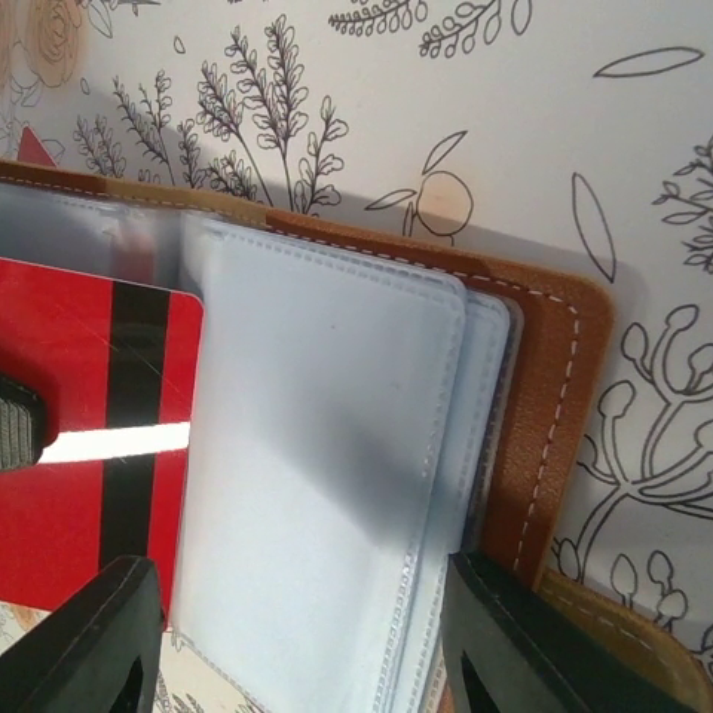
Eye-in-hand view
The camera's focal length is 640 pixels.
the wallet at (401, 357) distance (gripper tips) (meters): 0.037
in-plane offset from the gripper's centerline to the red card at (91, 334) (meters): left 0.043, up 0.023
depth to the red card at (91, 334) (meters): 0.124
